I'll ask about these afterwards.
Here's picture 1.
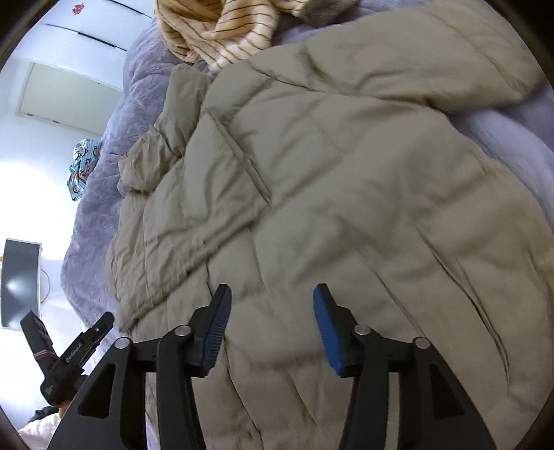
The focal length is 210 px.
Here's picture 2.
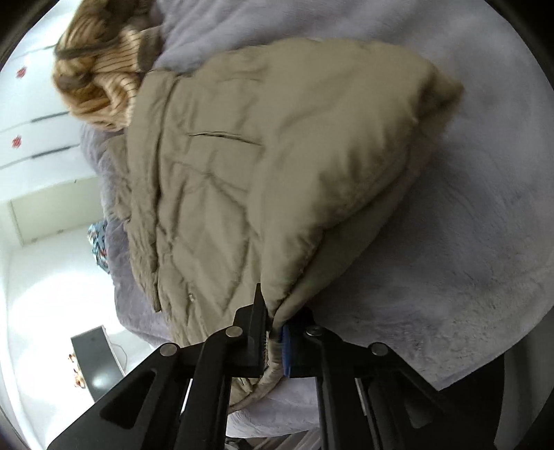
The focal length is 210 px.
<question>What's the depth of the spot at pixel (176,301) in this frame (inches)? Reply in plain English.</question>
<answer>The camera is 10.2 inches from the spot at pixel (176,301).</answer>
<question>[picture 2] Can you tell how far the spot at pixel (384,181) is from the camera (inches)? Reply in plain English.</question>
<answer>Estimated at 2.9 inches.</answer>
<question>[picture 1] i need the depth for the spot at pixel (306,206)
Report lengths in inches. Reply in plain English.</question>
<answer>The spot at pixel (306,206) sits about 5.5 inches away.</answer>
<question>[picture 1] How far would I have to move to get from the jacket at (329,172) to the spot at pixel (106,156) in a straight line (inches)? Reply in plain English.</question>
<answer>Somewhere around 23.7 inches.</answer>
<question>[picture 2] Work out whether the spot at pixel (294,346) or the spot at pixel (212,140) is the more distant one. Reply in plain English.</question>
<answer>The spot at pixel (212,140), I'd say.</answer>
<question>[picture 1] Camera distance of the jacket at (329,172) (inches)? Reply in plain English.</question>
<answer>Roughly 5.2 inches.</answer>
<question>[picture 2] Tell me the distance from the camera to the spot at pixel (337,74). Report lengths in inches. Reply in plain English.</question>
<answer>The camera is 2.7 inches from the spot at pixel (337,74).</answer>
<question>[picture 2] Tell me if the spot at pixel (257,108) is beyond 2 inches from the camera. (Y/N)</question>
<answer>Y.</answer>
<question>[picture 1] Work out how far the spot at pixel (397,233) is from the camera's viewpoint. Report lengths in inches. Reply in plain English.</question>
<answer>4.1 inches or so.</answer>
